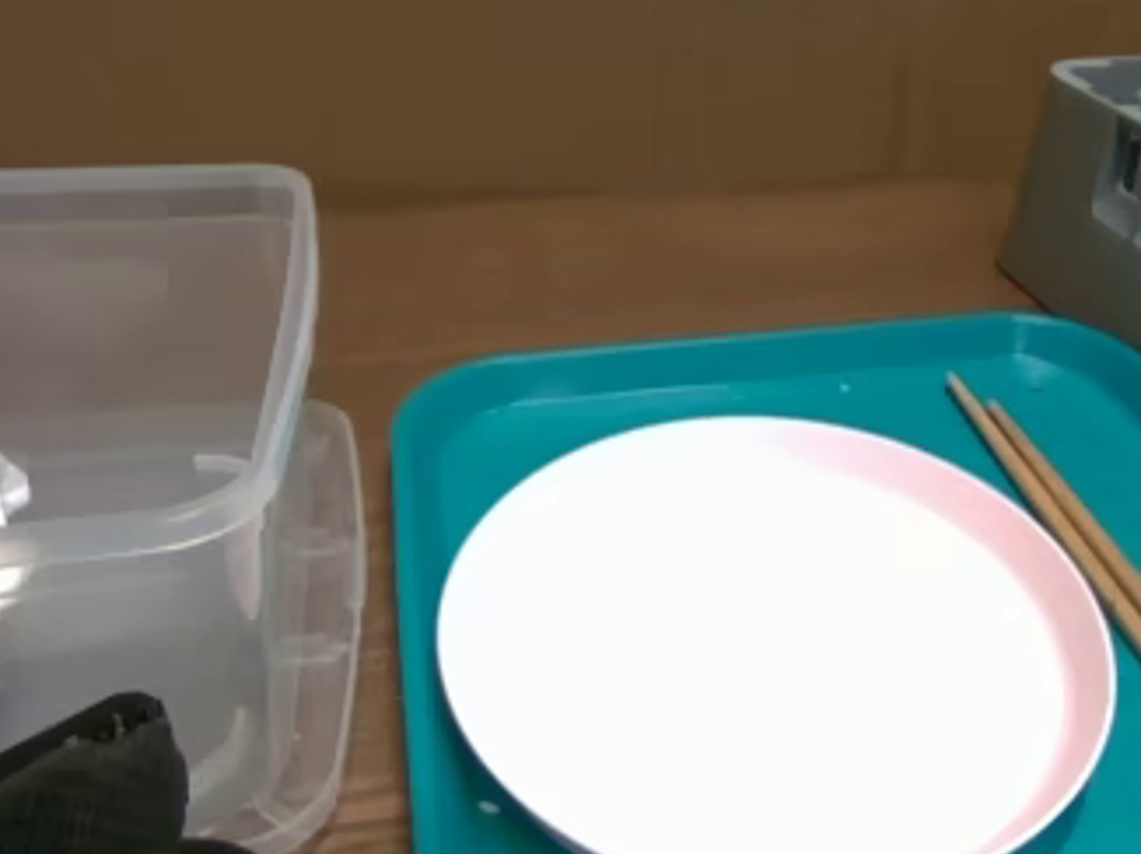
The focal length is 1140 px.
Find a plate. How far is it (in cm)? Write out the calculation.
Pixel: (764, 642)
Opposite edges: (439, 666), (1114, 666)
Span in the image = 1114 - 439 = 675 px
Actual span: about 18.2 cm
Depth = focal length * actual span / span in the image = 1140 * 18.2 / 675 = 30.7 cm
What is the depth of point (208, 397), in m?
0.387
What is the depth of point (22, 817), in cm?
7.4
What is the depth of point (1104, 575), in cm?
36.9
